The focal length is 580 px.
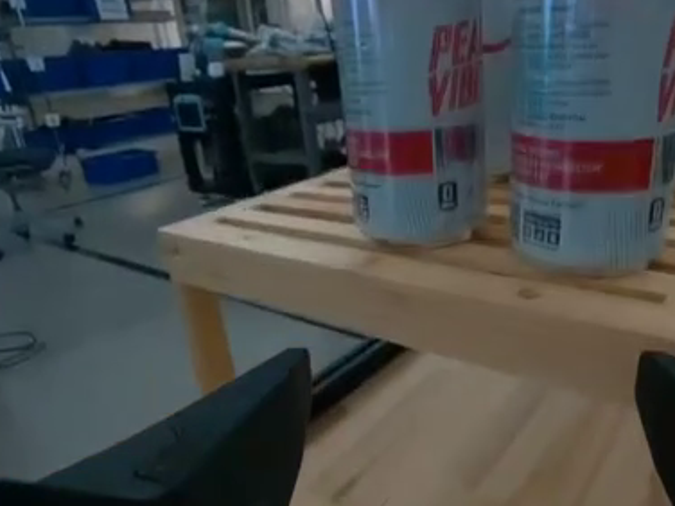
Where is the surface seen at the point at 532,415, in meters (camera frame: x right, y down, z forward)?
(0.133, 0.111, 0.377)

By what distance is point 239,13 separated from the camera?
4.732m

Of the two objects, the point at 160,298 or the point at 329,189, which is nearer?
the point at 329,189

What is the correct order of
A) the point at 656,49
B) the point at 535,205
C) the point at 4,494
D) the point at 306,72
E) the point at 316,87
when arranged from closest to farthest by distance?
the point at 4,494 → the point at 656,49 → the point at 535,205 → the point at 306,72 → the point at 316,87

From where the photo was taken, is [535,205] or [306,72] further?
[306,72]

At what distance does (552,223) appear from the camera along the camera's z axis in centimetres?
18.6

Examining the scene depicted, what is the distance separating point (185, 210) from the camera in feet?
14.939

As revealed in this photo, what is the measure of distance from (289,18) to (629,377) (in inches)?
188.15

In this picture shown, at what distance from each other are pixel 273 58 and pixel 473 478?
3.760 meters

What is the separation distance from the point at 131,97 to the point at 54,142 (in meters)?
0.787

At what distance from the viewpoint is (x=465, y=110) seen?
0.712ft

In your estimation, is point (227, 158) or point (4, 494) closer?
point (4, 494)

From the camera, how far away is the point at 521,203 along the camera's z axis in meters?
0.197

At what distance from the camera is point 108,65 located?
4.923 m

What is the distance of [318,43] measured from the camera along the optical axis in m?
3.859

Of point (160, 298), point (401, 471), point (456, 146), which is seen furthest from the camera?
point (160, 298)

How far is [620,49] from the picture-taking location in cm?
16.0

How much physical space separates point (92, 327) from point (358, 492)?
269.0cm

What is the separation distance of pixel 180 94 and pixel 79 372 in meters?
2.542

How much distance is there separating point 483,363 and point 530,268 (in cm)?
3.9

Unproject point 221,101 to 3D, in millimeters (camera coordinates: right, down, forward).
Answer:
(-767, -1036, 4236)

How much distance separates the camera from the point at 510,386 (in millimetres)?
412

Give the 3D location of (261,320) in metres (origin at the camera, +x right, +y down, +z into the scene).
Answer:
(-0.329, 0.306, 2.696)
